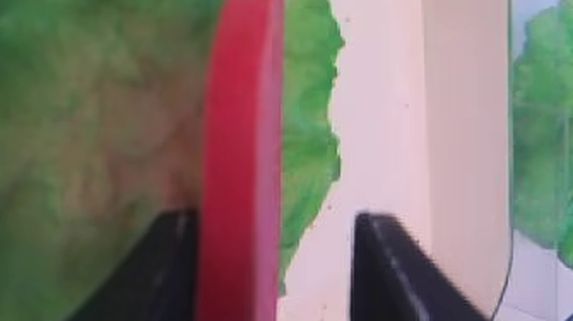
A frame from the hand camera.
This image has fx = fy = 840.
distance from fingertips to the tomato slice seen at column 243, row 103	2.6 cm.
